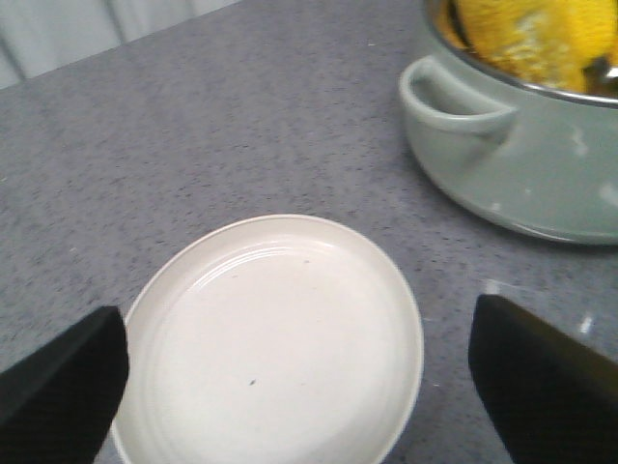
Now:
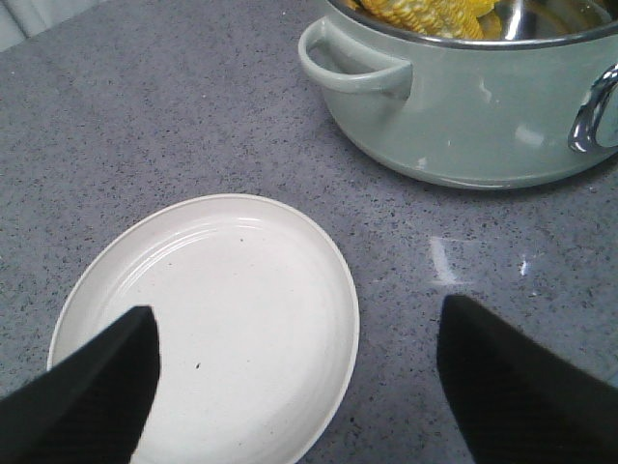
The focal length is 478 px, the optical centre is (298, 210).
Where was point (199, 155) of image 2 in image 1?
[272, 172]
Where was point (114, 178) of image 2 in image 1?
[190, 186]
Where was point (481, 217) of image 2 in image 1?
[555, 269]
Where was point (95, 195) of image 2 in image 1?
[170, 201]
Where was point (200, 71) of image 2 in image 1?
[281, 91]
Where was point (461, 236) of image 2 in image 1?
[532, 285]
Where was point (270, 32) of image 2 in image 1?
[354, 61]
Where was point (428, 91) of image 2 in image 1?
[520, 138]
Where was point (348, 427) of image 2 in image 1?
out of view
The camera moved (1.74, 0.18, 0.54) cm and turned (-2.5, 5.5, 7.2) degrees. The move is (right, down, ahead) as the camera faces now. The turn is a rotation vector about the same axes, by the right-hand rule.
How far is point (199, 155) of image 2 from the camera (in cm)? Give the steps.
Match in image 1: (272, 172)
Lens distortion: small
Without the rotation = (272, 172) rotated by (2.5, -5.5, -7.2) degrees = (220, 157)
Disparity in x = 220 − 199 = 21 px
Pixels from centre = 220 − 298 = -78 px
Depth = (focal length × move right − pixels from centre × move ahead) / disparity = (478 × 1.74 − (-78) × 0.54) / 21 = (831.72 − (-42.12)) / 21 = 873.84 / 21 = 41.6 cm
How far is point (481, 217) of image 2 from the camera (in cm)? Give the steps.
Match in image 1: (555, 269)
Lens distortion: small
Without the rotation = (555, 269) rotated by (2.5, -5.5, -7.2) degrees = (502, 218)
Disparity in x = 502 − 481 = 21 px
Pixels from centre = 502 − 298 = 204 px
Depth = (focal length × move right − pixels from centre × move ahead) / disparity = (478 × 1.74 − 204 × 0.54) / 21 = (831.72 − 110.16) / 21 = 721.56 / 21 = 34.4 cm
